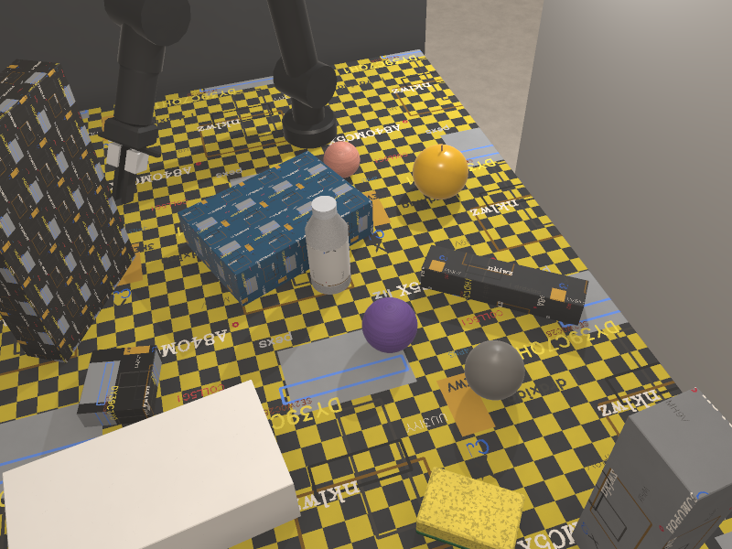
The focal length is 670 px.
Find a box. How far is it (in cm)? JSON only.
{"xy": [269, 224], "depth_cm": 88.8}
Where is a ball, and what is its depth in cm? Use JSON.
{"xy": [389, 325], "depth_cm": 76.5}
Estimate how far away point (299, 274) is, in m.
0.91
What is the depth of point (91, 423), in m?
0.75
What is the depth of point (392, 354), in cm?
81.0
